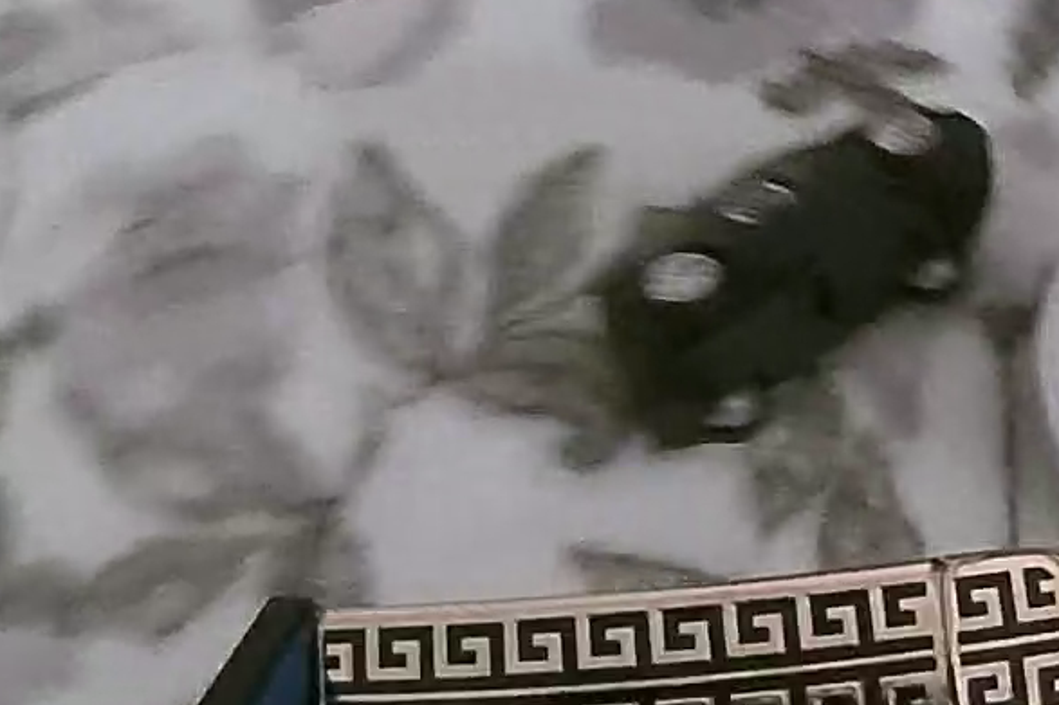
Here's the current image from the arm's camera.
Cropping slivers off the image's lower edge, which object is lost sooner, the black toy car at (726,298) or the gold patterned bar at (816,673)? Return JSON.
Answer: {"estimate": "the gold patterned bar"}
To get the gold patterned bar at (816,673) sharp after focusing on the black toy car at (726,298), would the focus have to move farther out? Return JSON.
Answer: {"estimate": "no"}
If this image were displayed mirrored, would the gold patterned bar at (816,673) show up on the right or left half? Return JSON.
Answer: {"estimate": "left"}
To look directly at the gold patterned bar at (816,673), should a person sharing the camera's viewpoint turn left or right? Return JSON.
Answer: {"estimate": "right"}
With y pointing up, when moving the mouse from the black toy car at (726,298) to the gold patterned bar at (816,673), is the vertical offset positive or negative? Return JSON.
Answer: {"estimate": "negative"}
